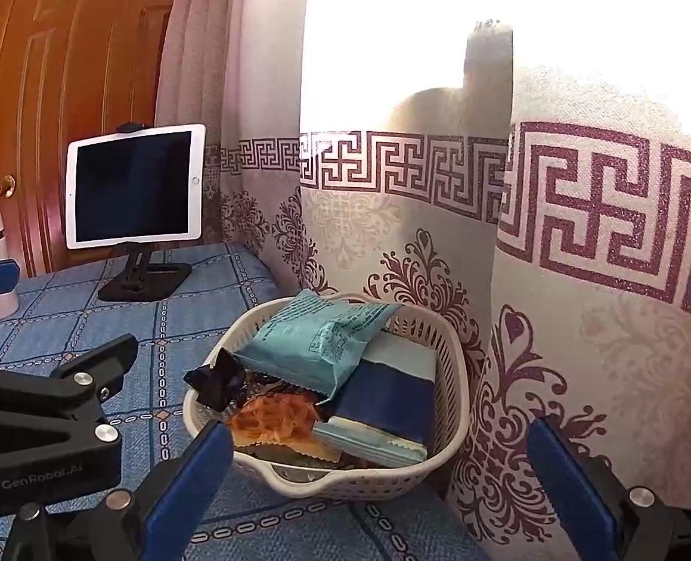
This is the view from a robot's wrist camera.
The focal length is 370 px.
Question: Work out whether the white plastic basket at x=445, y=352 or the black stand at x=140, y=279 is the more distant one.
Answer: the black stand

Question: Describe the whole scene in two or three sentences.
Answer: A pale plastic basket holding several colourful packets and wrappers sits on a blue patterned cloth, with the gripper's fingers in the foreground. A white-framed tablet with a dark screen stands on a black holder to the left, in front of a brown wooden door. A light curtain with purple geometric and floral patterns hangs along the back and right.

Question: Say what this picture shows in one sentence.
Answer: A gripper is positioned near a pale plastic basket of wrapped packets on a blue-covered surface, with a tablet on a stand and a curtain behind.

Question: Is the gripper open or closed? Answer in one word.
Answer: Open

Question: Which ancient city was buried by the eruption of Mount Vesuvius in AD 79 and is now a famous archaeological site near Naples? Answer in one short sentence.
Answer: The city was Pompeii.

